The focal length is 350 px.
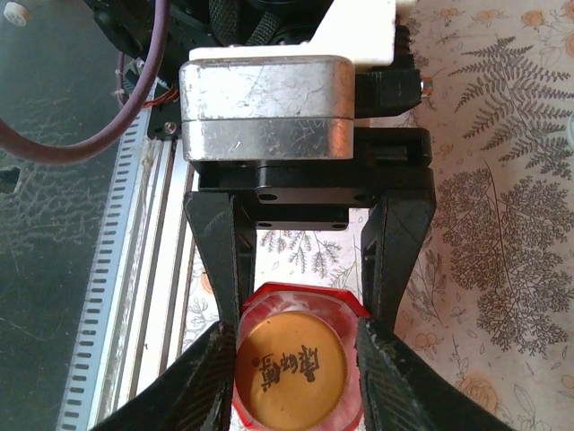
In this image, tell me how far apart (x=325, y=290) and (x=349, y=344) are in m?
0.026

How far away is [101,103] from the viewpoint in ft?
1.578

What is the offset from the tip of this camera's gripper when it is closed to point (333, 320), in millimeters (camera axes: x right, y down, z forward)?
(15, 6, 35)

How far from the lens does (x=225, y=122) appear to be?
80mm

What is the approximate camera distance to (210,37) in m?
0.203

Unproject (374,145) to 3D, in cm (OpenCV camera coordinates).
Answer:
(3.5, -3.0, 14.4)

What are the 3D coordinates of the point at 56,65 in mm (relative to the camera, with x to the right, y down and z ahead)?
(-364, -240, 540)

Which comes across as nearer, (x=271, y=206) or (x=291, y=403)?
(x=291, y=403)

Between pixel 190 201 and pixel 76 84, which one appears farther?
pixel 76 84

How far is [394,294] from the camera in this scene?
135mm

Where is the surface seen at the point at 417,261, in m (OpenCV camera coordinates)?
(0.111, 0.037, 0.300)

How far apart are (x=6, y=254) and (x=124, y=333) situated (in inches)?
8.54

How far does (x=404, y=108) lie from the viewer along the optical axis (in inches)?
3.48

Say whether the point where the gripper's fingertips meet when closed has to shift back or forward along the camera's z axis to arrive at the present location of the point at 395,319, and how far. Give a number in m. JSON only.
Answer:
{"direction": "forward", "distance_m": 0.041}

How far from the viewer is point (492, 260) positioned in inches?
11.15

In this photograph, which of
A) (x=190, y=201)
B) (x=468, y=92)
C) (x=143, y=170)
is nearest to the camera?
(x=190, y=201)

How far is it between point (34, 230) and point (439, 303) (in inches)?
18.65

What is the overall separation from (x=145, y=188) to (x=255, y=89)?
1.210 ft

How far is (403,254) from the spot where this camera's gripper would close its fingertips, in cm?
5.9

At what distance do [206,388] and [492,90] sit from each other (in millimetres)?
370

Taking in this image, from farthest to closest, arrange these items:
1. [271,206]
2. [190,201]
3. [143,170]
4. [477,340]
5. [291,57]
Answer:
[143,170], [477,340], [271,206], [190,201], [291,57]

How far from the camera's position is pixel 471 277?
0.933 feet

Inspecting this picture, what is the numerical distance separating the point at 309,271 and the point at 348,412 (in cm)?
20.3

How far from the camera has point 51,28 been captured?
1.904 ft

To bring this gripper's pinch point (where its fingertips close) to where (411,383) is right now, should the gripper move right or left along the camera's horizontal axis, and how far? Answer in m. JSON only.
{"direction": "right", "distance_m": 0.019}

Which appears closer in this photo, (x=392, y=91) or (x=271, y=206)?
(x=392, y=91)

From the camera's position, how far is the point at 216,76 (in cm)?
7.9
